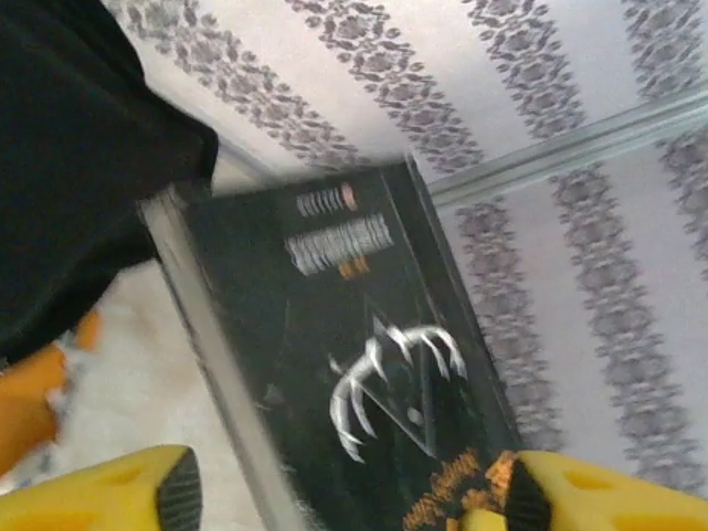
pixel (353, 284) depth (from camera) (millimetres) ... 226
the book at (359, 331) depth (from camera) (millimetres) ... 222
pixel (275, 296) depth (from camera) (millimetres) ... 196
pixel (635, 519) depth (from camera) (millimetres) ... 72
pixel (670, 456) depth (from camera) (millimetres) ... 655
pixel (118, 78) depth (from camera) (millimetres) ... 391
